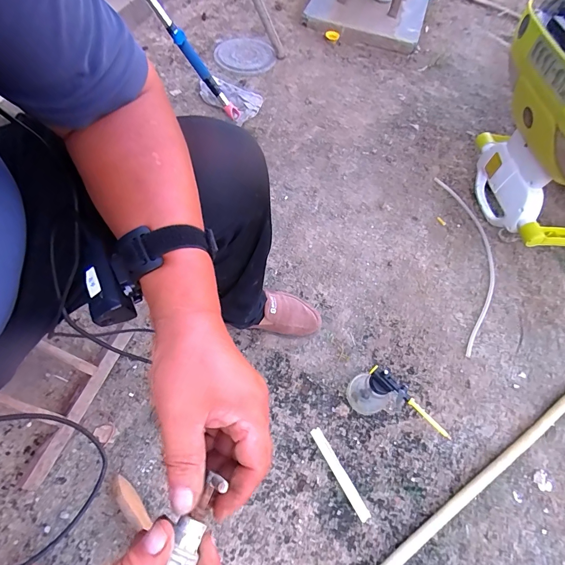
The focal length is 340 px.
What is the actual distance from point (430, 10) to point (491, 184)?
1.43 meters

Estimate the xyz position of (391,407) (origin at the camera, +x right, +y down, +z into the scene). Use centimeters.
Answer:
(22.6, 25.9, 71.1)

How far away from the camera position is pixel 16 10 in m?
0.19

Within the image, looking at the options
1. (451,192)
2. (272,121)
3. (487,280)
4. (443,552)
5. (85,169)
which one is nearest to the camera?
(85,169)

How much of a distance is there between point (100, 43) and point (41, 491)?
2.344ft

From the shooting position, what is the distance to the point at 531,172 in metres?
0.77

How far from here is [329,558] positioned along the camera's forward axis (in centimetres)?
58.5

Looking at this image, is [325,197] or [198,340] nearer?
[198,340]

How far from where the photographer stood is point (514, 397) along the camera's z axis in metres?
0.72

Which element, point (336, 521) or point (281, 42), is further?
point (281, 42)

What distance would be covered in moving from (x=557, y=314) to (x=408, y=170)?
1.812 ft

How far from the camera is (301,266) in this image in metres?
0.89

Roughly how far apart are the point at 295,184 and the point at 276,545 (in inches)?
34.75

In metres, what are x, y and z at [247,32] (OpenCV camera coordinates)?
(-0.160, -1.129, 1.553)

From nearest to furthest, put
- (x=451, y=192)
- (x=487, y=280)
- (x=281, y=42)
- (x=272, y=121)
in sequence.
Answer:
(x=487, y=280), (x=451, y=192), (x=272, y=121), (x=281, y=42)

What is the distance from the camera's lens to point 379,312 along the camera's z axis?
821mm

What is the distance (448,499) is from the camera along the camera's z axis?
628 millimetres

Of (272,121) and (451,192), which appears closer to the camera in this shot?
(451,192)

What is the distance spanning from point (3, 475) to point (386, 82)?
1.64 metres

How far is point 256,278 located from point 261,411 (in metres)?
0.38

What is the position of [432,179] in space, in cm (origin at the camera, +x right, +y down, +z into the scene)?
(45.1, -31.0, 103.0)

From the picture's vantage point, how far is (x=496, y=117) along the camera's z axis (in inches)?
43.48

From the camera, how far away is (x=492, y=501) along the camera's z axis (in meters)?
0.63
